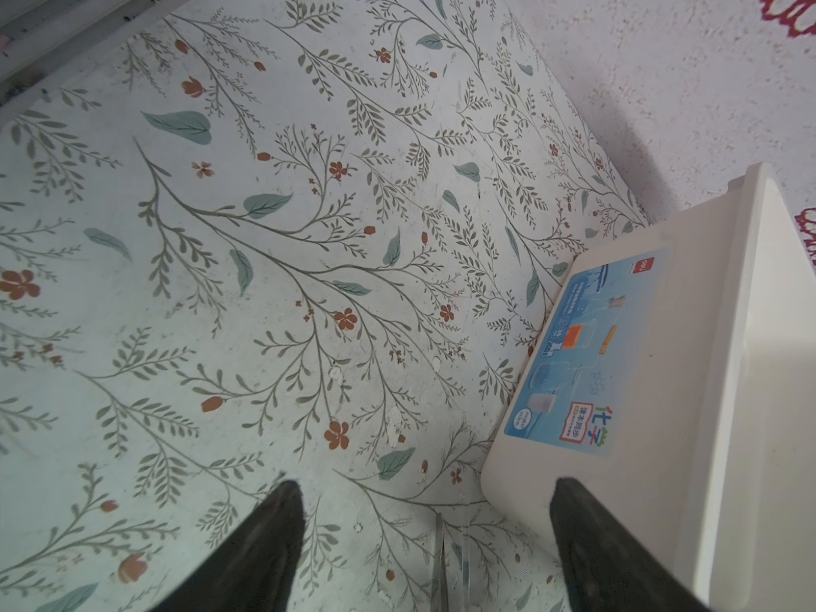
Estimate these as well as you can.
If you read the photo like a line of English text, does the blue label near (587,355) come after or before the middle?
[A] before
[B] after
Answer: [B]
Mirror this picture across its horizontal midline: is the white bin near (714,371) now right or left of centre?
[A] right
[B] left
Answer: [A]
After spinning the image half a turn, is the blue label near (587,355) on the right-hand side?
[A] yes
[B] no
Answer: [B]
